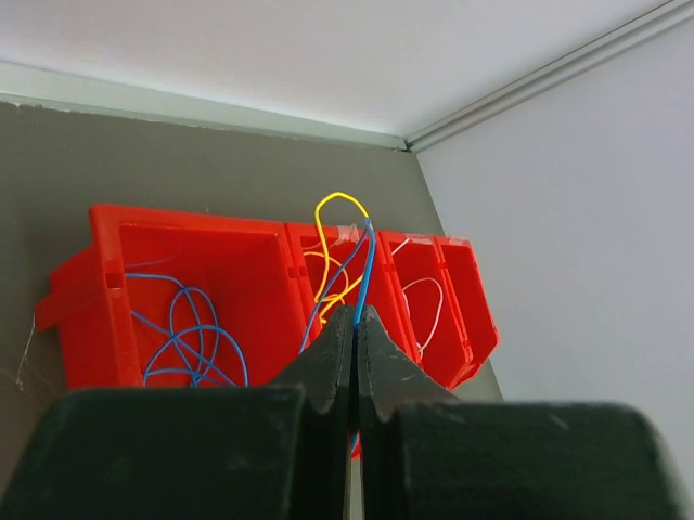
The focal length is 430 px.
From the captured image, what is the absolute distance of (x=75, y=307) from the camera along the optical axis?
0.192 meters

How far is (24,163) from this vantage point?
23.7 cm

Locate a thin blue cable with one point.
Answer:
(367, 271)

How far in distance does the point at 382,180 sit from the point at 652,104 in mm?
399

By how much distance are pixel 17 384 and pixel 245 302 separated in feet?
0.415

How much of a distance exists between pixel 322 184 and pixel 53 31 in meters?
0.272

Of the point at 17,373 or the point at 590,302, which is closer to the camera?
the point at 17,373

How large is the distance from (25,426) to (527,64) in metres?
0.692

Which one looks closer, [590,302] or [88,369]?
[88,369]

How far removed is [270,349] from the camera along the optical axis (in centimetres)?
27.4

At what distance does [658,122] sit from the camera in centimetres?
59.5

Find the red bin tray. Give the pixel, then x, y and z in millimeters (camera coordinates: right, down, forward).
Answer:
[239,270], at (-77, 7, 289)

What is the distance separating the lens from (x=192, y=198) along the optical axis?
324mm

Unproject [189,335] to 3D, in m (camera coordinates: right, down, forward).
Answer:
(-0.109, 0.050, 0.281)

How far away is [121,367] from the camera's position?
0.171 metres

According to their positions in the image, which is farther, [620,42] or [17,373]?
[620,42]

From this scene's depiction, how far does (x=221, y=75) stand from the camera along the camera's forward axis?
0.358 metres

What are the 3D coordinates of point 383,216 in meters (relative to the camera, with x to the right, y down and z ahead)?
(0.041, -0.059, 0.563)

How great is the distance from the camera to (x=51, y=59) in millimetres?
267
